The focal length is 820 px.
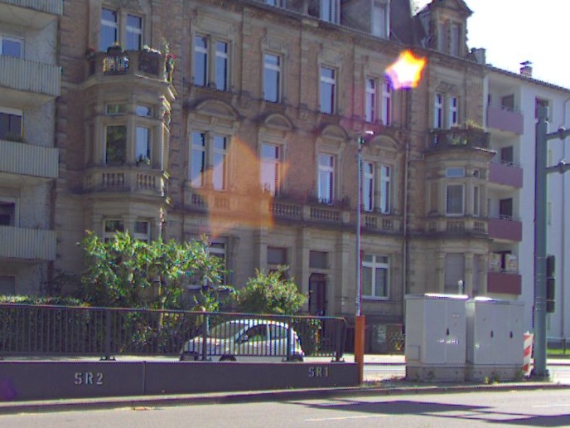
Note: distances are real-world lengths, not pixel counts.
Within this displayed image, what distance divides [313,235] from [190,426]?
27.3 metres

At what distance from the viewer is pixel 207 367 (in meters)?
16.9

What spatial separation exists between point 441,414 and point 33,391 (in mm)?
6940

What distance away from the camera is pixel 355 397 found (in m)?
16.5

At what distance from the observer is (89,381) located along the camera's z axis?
49.1 ft

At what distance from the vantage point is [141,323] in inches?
1089

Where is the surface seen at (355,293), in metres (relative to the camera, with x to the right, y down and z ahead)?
(3.14, 3.55, 39.31)

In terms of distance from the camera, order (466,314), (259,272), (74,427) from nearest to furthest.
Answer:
(74,427) < (466,314) < (259,272)

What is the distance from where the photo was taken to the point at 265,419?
11991mm

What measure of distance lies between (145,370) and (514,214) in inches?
1381

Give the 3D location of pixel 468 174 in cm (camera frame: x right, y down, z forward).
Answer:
(842, -169, 4208)

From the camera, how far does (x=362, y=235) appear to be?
131ft

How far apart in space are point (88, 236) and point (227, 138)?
10.7 meters

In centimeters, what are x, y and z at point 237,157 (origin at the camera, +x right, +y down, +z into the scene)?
(-209, -232, 3529)

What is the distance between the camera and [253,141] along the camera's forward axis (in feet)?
117

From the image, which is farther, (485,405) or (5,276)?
(5,276)

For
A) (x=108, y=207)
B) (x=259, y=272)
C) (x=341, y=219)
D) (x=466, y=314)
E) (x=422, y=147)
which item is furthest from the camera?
(x=422, y=147)

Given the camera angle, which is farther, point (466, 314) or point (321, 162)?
point (321, 162)

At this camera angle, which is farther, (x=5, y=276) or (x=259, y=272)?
(x=259, y=272)

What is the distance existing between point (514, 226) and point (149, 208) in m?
24.6

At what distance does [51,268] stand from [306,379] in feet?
43.0

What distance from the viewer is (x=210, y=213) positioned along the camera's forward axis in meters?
33.8

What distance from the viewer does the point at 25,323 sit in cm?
2428
